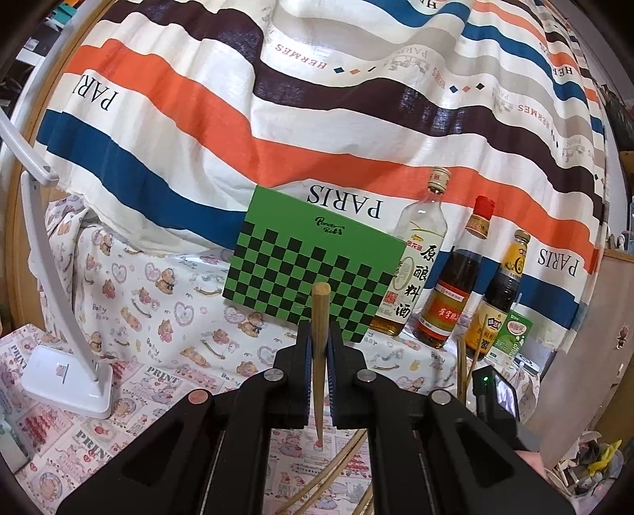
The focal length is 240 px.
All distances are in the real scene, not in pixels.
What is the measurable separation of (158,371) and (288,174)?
339 millimetres

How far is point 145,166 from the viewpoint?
253 mm

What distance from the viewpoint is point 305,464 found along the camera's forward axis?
8.62 inches

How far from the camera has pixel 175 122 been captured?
0.24 m

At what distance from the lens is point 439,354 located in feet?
1.06

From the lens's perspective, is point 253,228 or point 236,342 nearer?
point 253,228

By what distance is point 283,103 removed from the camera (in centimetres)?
28.6

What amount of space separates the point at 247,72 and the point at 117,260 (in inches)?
12.67

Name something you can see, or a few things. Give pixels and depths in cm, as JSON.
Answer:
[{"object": "small green carton", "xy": [511, 337], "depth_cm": 34.9}, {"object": "green checkered box", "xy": [313, 254], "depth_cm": 25.4}]

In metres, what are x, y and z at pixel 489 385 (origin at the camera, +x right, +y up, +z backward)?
(0.191, -0.133, -0.192)

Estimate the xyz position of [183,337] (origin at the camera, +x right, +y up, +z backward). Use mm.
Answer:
(-179, -99, -286)

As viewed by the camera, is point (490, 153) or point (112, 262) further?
point (490, 153)

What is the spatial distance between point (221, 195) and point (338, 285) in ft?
0.65

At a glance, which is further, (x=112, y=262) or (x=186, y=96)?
(x=112, y=262)

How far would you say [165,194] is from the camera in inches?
10.82

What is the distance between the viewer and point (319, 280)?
0.26 metres

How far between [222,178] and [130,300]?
0.23 meters

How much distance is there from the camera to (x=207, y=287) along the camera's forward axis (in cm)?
28.6
